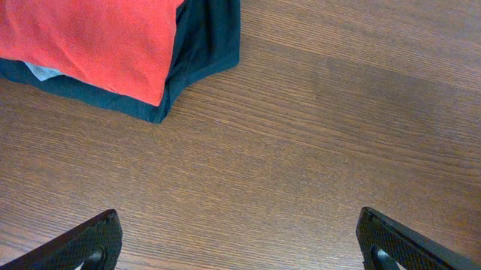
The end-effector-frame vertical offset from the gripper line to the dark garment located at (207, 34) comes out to 56 millimeters up.
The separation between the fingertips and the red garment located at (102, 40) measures 148 millimeters.
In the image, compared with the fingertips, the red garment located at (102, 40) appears higher.
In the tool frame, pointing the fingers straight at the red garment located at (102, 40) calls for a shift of 91 millimeters left and 59 millimeters up.
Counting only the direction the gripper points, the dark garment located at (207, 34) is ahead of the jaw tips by 202 millimeters.
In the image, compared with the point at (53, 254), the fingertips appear higher.
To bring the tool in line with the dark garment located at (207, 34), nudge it left.
